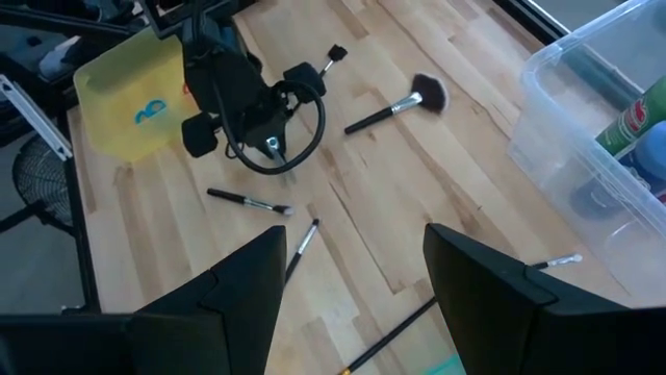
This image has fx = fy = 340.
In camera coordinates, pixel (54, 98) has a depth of 61.6 cm.
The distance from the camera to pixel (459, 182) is 42.7 cm.
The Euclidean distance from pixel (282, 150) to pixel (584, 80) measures 41.4 cm.
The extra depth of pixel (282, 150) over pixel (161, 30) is 17.5 cm.
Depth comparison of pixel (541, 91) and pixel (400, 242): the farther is pixel (400, 242).
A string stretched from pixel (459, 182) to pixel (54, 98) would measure 71.3 cm.
